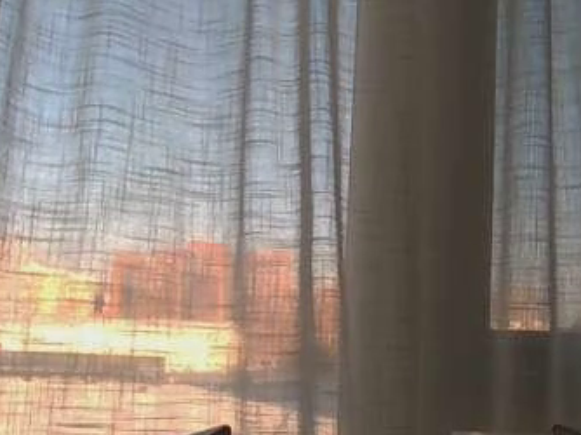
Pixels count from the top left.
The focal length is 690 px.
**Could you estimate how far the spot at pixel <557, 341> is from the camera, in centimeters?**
126.8 cm.

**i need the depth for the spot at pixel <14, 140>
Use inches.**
55.1 in.

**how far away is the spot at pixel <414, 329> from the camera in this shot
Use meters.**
1.301 m.

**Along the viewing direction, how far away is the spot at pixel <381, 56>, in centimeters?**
139.2 cm.

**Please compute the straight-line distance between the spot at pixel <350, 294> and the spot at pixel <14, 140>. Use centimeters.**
71.5 cm.

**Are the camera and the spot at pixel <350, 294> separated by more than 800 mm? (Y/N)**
Y.

